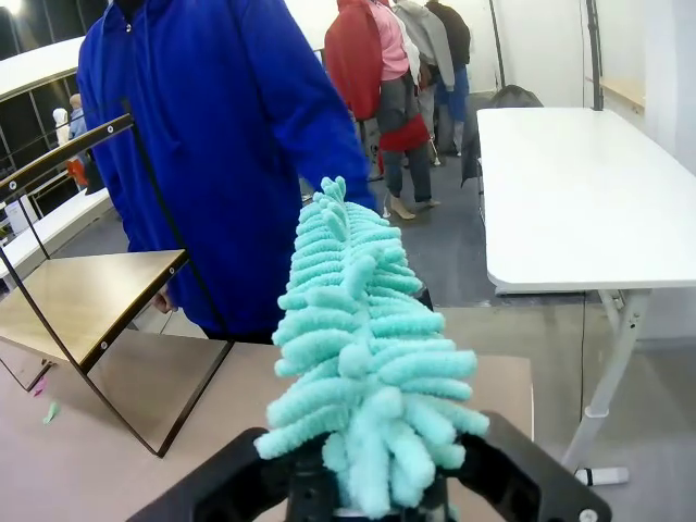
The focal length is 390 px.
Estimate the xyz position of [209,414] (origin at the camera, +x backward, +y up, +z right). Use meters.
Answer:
(-0.440, -0.177, -0.172)

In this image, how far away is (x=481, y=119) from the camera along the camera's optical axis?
50.81 inches

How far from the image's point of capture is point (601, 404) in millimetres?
696

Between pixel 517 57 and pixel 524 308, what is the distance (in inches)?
99.07

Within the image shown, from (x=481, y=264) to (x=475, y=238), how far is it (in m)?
0.272

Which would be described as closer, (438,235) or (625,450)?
(625,450)

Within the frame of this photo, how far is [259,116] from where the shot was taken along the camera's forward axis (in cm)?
52.0

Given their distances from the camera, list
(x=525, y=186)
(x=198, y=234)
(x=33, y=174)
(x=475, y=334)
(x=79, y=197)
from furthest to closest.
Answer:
(x=79, y=197) → (x=475, y=334) → (x=525, y=186) → (x=198, y=234) → (x=33, y=174)

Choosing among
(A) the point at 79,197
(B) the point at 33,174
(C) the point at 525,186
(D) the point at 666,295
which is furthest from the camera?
(A) the point at 79,197

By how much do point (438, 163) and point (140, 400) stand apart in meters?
3.096

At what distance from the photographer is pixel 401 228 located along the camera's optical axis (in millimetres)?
2471

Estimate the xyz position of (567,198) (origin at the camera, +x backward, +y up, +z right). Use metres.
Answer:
(-0.696, 0.147, 0.441)

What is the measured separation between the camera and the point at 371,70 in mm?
2033

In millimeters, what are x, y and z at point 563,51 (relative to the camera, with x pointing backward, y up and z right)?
(-2669, 1921, 1883)

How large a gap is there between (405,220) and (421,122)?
651mm

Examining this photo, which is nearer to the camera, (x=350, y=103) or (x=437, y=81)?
(x=350, y=103)

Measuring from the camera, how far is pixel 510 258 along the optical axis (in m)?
0.571

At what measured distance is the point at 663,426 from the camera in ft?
3.042

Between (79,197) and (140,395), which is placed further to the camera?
(79,197)

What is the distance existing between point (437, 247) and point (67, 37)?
234.94 inches

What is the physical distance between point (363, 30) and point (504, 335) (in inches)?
69.32

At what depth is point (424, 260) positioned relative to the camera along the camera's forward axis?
6.962 feet

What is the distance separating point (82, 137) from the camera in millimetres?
301
